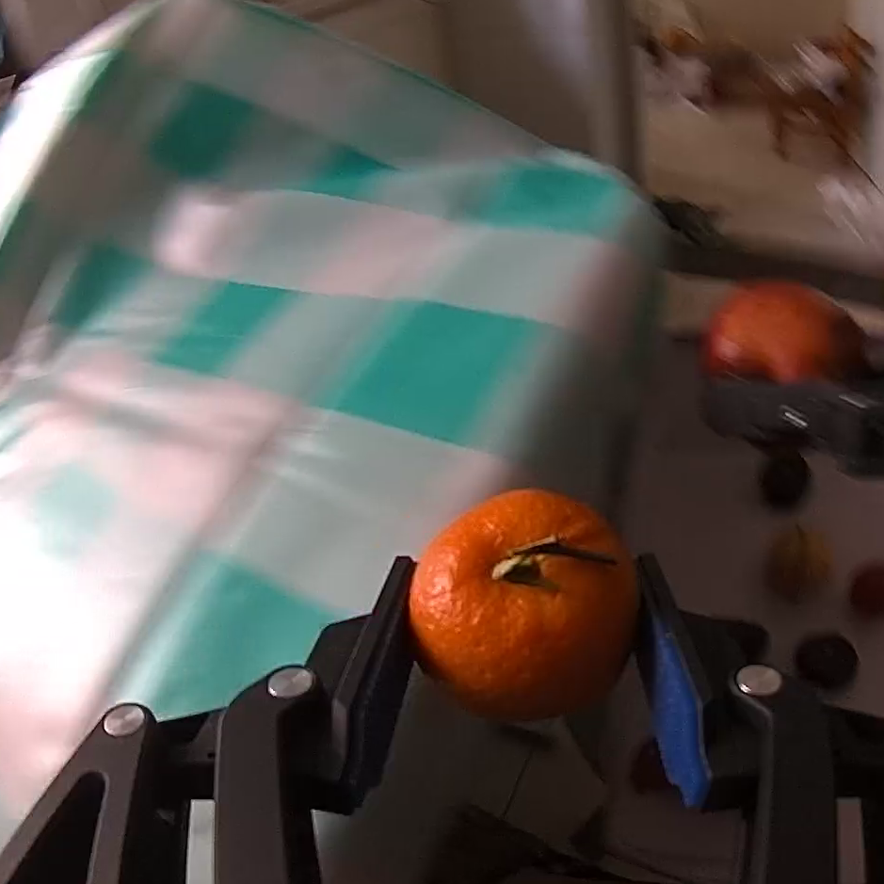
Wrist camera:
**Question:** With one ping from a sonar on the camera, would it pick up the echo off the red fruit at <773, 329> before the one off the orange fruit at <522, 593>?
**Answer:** no

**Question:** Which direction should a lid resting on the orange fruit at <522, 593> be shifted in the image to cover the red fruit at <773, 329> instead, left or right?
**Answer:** right

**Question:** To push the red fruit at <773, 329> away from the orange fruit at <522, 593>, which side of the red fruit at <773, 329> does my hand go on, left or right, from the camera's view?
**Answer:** left

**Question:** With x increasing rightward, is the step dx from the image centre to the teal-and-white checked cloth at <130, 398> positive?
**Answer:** no

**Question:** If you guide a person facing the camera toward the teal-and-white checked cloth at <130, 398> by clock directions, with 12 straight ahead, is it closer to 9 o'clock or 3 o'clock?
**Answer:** 3 o'clock

